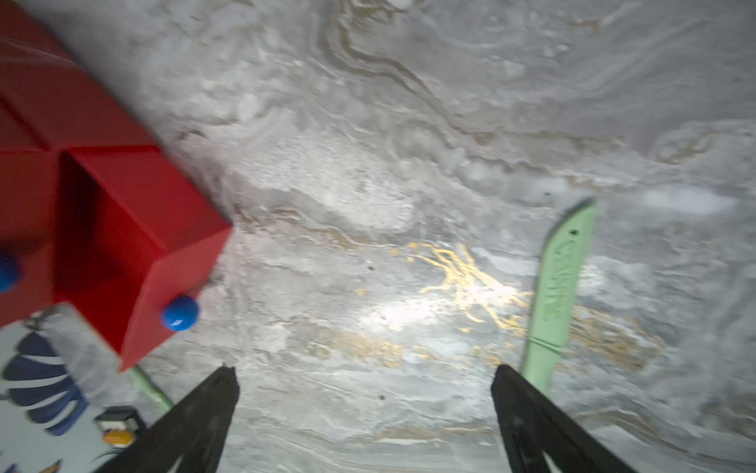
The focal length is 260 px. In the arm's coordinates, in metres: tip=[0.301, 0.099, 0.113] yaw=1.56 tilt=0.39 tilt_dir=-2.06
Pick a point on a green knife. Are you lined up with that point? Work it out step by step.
Green knife: at (565, 248)
Going straight down, the gripper lands at: (418, 266)
Offset right in the picture: about 0.084 m
Offset up in the picture: about 0.025 m
Picture right, in the arm's axes = (cos(yaw), sin(yaw)) = (cos(1.56), sin(1.56)) = (0.011, 1.000)
Picture up, in the arm's axes = (-sin(yaw), cos(yaw)) = (-1.000, 0.011)
Move = offset right * picture right + offset up * picture up = 0.084 * (0.011, 1.000) + 0.025 * (-1.000, 0.011) = (-0.024, 0.084) m
Target = tip + move = (0.301, 0.099) + (-0.024, 0.084) = (0.277, 0.183) m
Distance to move = sqrt((-0.024)^2 + 0.084^2) = 0.087 m
Lined up (within 0.02 m)? 0.087 >= 0.02, so no
